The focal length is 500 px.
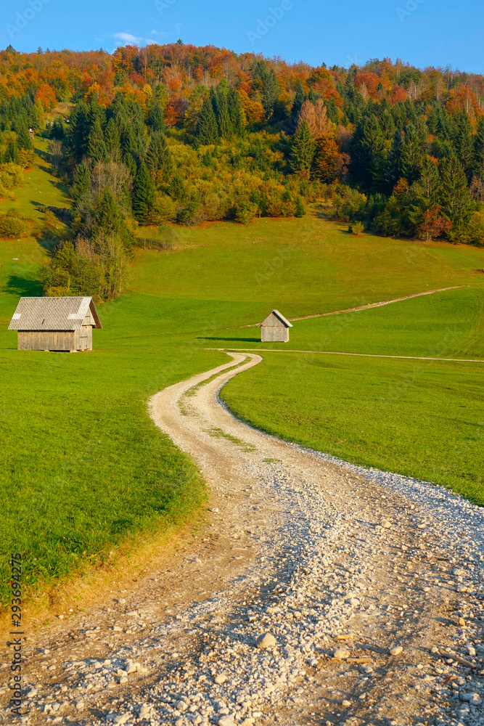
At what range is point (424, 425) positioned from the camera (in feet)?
71.4

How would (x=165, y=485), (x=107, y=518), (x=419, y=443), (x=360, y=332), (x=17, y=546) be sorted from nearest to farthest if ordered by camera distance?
1. (x=17, y=546)
2. (x=107, y=518)
3. (x=165, y=485)
4. (x=419, y=443)
5. (x=360, y=332)

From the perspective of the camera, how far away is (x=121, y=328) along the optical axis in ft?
248

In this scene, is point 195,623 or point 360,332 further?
point 360,332

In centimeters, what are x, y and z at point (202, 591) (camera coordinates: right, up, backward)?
(-61, -347, -767)

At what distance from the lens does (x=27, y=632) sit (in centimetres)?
660

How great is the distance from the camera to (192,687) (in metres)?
5.48

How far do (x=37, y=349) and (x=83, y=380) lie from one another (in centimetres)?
2671

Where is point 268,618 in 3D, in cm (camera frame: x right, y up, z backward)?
(36, -345, -679)

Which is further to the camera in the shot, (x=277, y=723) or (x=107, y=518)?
(x=107, y=518)

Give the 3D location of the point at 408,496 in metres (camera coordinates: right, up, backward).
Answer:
(3.99, -3.21, -12.09)

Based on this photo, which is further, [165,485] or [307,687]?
[165,485]

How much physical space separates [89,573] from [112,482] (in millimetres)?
4293

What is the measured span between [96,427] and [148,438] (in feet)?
8.27

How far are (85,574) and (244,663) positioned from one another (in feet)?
10.2

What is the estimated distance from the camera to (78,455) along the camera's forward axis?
46.6 feet

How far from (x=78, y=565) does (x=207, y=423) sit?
1303 centimetres

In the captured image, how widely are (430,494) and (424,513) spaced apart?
142 centimetres

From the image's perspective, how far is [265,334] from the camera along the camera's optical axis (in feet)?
211

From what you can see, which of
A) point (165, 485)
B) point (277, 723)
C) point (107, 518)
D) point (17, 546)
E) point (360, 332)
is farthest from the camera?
point (360, 332)

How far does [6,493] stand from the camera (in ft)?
35.4

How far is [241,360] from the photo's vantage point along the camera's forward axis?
4766cm

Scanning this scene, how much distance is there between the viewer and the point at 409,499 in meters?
11.9
